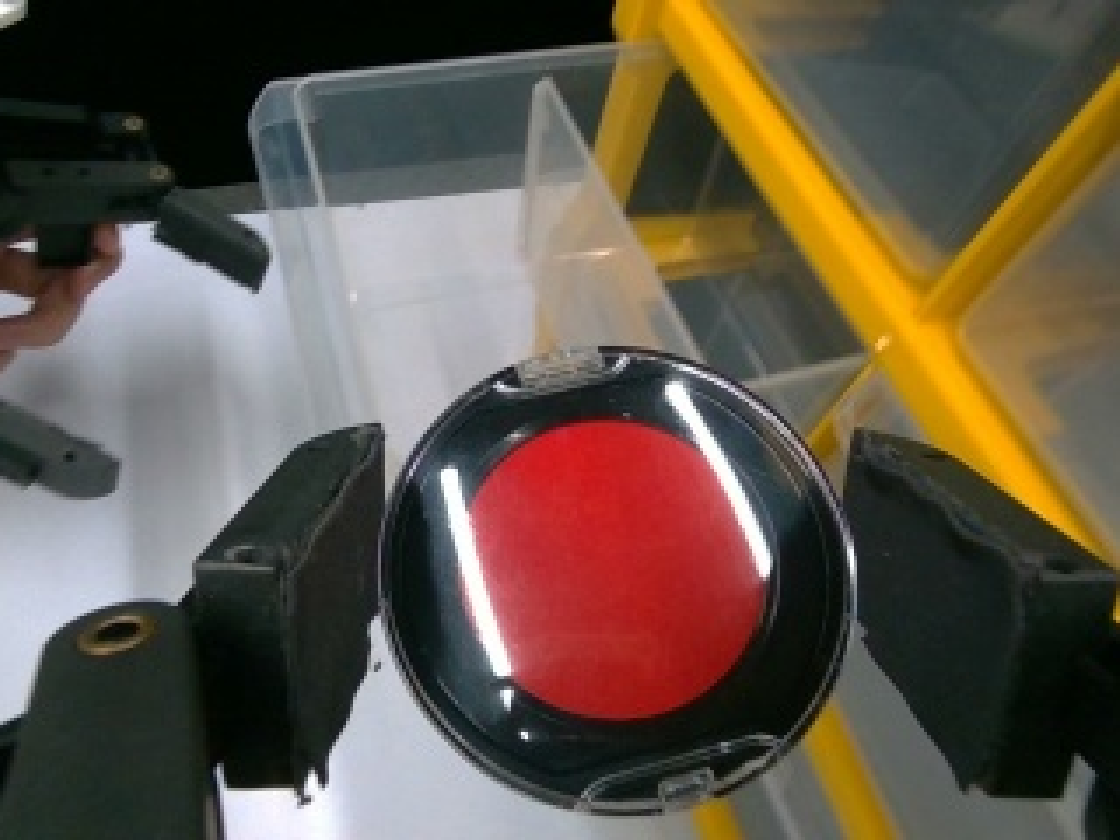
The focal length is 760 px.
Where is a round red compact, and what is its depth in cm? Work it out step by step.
Location: (617, 547)
Opposite edges: (383, 579), (852, 579)
Span in the image = 852 - 383 = 469 px
Actual span ≈ 5.1 cm
Depth = focal length * actual span / span in the image = 760 * 5.1 / 469 = 8.3 cm
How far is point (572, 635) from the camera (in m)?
0.081
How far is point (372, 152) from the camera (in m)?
0.212
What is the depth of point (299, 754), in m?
0.070
